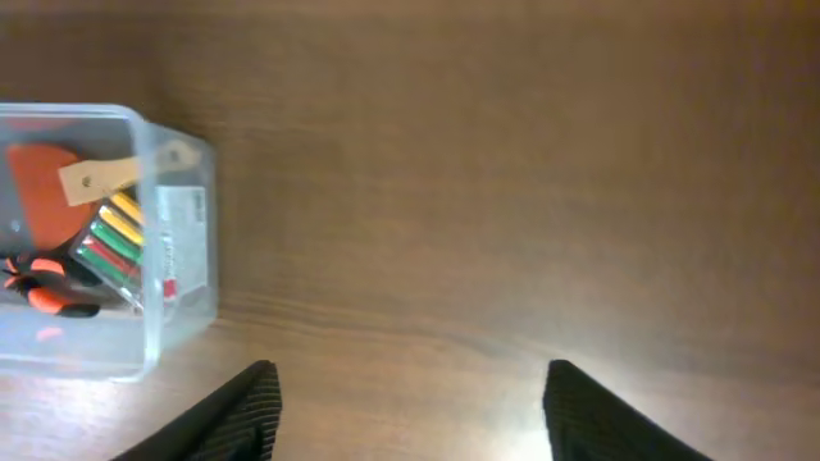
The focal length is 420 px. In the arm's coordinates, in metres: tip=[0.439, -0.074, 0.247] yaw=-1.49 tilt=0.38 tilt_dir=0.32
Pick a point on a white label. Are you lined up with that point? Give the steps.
White label: pixel (183, 200)
Going straight down, the gripper lands at: (436, 252)
Error right in the image ≈ -0.188 m
Error up in the image ≈ 0.042 m
Image right, in the arm's axes = (cos(yaw), sin(yaw)) = (cos(-1.49), sin(-1.49)) = (0.081, -0.997)
Image up, in the arm's axes = (-sin(yaw), cos(yaw)) = (0.997, 0.081)
Move = error right × image right + error up × image up = -0.188 × (0.081, -0.997) + 0.042 × (0.997, 0.081) = (0.027, 0.191) m
New position = tip + move = (0.439, -0.074) + (0.027, 0.191) = (0.466, 0.117) m
Length of the move = √(0.027² + 0.191²) = 0.193 m
Lined up (within 0.02 m)? 0.193 ≥ 0.02, so no
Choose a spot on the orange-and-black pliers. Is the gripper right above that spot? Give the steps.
Orange-and-black pliers: pixel (27, 269)
Going straight down, the gripper lands at: (436, 252)
Error right in the image ≈ -0.371 m
Error up in the image ≈ -0.020 m
Image right, in the arm's axes = (cos(yaw), sin(yaw)) = (cos(-1.49), sin(-1.49)) = (0.081, -0.997)
Image up, in the arm's axes = (-sin(yaw), cos(yaw)) = (0.997, 0.081)
Move = error right × image right + error up × image up = -0.371 × (0.081, -0.997) + (-0.020) × (0.997, 0.081) = (-0.050, 0.368) m
New position = tip + move = (0.439, -0.074) + (-0.050, 0.368) = (0.389, 0.294) m
Length of the move = √((-0.050)² + 0.368²) = 0.371 m
Lined up (within 0.02 m)? 0.371 ≥ 0.02, so no
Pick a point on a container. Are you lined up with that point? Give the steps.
Container: pixel (109, 346)
Going straight down, the gripper lands at: (436, 252)
Error right in the image ≈ -0.275 m
Error up in the image ≈ -0.081 m
Image right, in the arm's axes = (cos(yaw), sin(yaw)) = (cos(-1.49), sin(-1.49)) = (0.081, -0.997)
Image up, in the arm's axes = (-sin(yaw), cos(yaw)) = (0.997, 0.081)
Move = error right × image right + error up × image up = -0.275 × (0.081, -0.997) + (-0.081) × (0.997, 0.081) = (-0.103, 0.268) m
New position = tip + move = (0.439, -0.074) + (-0.103, 0.268) = (0.336, 0.194) m
Length of the move = √((-0.103)² + 0.268²) = 0.287 m
Lined up (within 0.02 m)? 0.287 ≥ 0.02, so no
